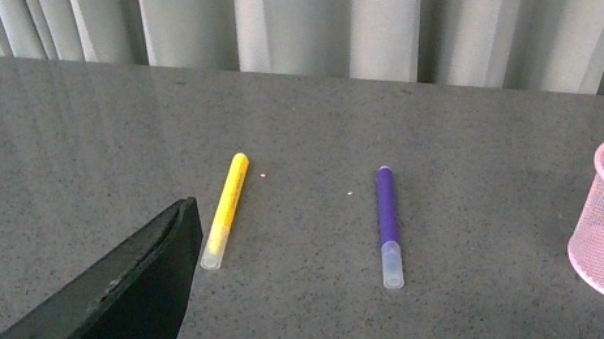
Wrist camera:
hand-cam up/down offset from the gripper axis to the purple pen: down 23 centimeters
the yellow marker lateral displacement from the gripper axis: left 12 centimeters
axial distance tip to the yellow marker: 26 centimeters
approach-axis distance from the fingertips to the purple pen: 25 centimeters
